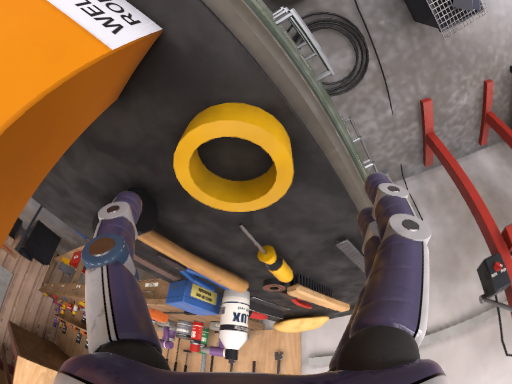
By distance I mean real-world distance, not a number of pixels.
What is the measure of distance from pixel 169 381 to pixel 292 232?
0.289 m

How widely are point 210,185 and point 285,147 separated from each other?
90mm

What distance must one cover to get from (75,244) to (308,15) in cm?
397.8

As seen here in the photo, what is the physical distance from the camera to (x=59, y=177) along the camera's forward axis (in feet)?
0.823

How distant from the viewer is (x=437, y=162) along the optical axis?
52.67 inches

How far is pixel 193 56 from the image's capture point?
147 millimetres

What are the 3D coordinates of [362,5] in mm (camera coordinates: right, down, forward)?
(488, -855, 725)

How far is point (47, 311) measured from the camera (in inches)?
104.34

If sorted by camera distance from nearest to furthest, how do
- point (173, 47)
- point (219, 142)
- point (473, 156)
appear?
point (173, 47) → point (219, 142) → point (473, 156)

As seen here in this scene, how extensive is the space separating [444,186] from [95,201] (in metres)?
1.853

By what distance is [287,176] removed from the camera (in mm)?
193

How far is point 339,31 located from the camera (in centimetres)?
82.8

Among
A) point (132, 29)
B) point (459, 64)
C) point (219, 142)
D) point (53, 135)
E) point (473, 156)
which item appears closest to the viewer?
point (53, 135)

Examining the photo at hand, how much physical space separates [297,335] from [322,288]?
3.258ft

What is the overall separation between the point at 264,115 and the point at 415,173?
5.707 feet

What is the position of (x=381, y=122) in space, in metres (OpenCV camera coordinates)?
(0.744, -0.412, 1.179)

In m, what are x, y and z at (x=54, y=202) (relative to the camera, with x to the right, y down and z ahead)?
(-0.360, 0.019, 0.299)

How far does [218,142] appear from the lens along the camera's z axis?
0.206 m

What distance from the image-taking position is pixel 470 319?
0.682m

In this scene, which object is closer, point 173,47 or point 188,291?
point 173,47

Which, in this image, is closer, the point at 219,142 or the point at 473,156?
the point at 219,142

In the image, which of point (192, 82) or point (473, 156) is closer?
point (192, 82)

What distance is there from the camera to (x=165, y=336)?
126.0 centimetres
